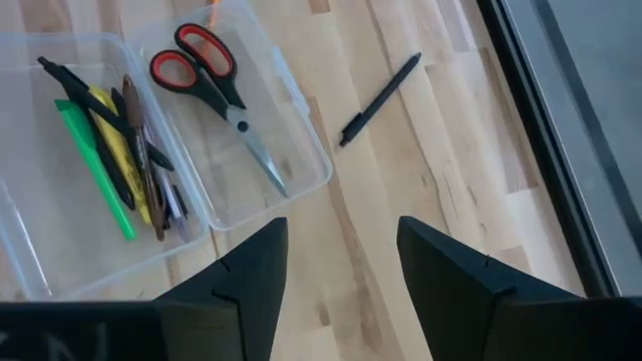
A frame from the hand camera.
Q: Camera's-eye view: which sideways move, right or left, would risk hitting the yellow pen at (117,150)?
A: left
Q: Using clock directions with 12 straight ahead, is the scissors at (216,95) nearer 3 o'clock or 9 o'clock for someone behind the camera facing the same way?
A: 9 o'clock
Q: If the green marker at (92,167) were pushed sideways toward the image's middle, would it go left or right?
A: right
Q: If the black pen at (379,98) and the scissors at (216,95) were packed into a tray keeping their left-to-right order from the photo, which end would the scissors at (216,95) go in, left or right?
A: left
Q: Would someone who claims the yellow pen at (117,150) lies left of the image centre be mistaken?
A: no
